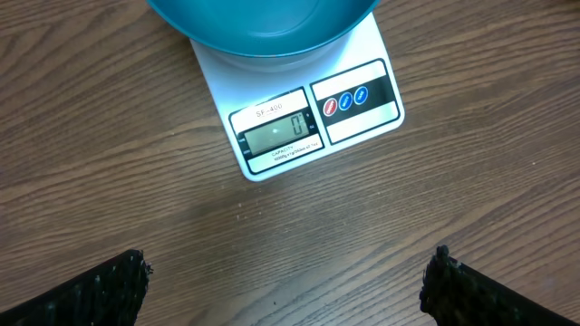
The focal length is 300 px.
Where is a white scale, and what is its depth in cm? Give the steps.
Pixel: (304, 104)
Opposite edges: (219, 113), (385, 50)
Apparent span = √((385 - 219)² + (113 - 50)²) = 178 px
Physical span ≈ 15.1 cm
Depth = focal length · physical span / apparent span = 300 · 15.1 / 178 = 25.4 cm
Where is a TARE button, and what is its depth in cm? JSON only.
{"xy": [361, 94], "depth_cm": 25.3}
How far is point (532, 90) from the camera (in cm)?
28.4
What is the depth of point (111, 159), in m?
0.259
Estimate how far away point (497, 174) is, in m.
0.283
